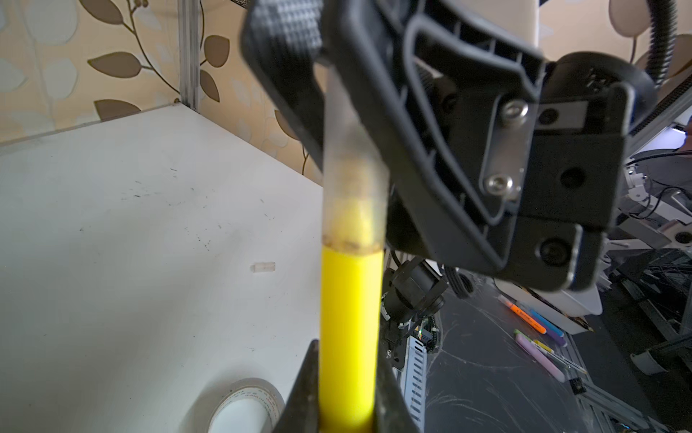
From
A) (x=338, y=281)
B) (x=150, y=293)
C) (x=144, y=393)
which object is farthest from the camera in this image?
(x=150, y=293)

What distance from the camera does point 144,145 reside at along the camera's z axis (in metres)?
0.545

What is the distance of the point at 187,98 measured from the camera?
0.739 metres

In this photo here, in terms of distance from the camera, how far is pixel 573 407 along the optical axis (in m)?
0.510

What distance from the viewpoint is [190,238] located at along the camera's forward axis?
0.437 m

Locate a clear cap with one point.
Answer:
(351, 169)

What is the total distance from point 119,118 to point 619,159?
32.13 inches

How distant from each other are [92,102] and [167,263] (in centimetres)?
43.6

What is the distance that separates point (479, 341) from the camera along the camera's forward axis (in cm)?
53.0

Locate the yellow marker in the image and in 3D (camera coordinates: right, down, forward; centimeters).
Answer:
[348, 322], at (0.1, 2.2, 5.4)

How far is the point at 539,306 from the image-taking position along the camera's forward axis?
66.0 centimetres

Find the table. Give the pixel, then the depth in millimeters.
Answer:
(112,224), 401 millimeters

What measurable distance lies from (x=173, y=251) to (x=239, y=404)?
251 millimetres

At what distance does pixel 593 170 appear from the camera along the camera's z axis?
0.244ft

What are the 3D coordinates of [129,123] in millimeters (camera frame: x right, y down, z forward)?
(-513, -207, 574)

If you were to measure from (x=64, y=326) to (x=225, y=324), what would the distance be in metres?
0.180

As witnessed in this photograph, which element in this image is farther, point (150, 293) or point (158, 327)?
point (150, 293)

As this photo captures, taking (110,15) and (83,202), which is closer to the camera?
(83,202)

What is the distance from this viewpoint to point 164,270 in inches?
15.16

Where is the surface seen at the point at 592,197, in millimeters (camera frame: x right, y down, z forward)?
(76, -5, 74)
